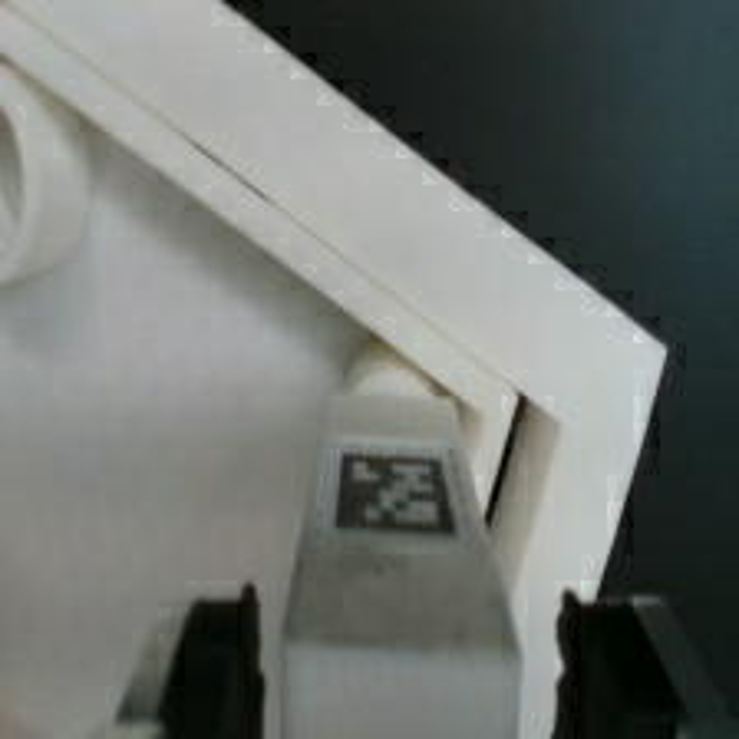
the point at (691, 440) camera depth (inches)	6
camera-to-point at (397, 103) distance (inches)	6
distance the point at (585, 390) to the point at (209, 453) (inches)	4
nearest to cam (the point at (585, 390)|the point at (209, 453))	point at (585, 390)
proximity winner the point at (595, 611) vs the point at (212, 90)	point at (595, 611)
